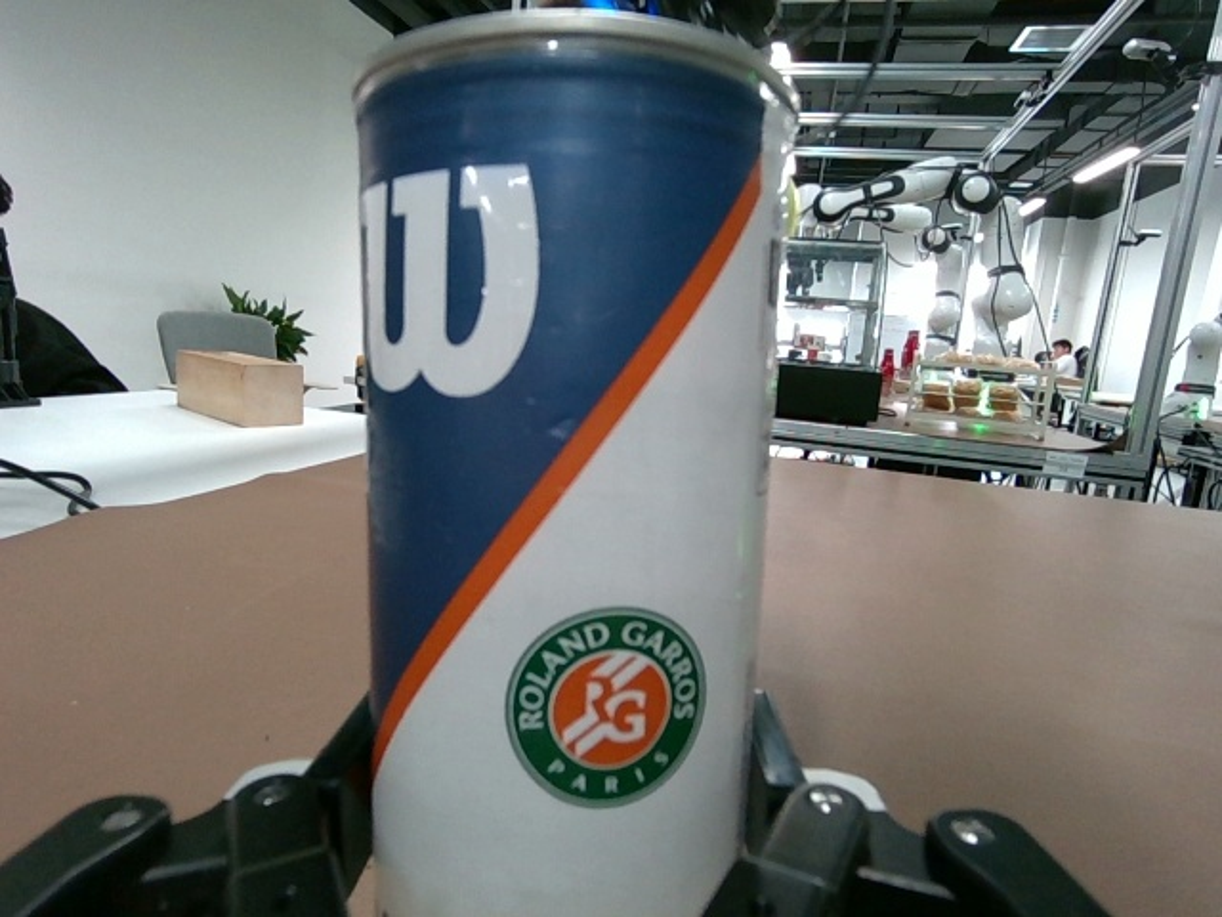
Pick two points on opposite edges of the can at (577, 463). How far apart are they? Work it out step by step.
Actual size ≈ 6.1 cm
Edges: (369, 463), (766, 463)
Size in pixels = 766 - 369 = 397 px
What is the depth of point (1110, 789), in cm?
30.5
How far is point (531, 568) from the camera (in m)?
0.101
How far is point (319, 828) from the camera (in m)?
0.105
